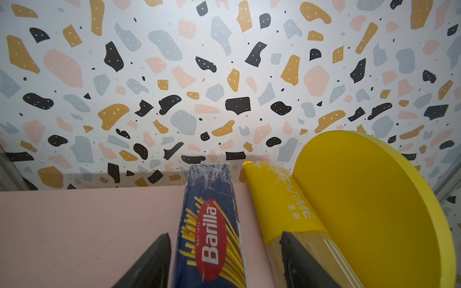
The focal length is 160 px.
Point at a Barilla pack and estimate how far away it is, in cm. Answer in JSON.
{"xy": [209, 261], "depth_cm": 14.3}
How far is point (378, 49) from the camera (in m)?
0.327
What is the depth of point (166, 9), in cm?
27.1
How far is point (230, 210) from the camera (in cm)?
19.6
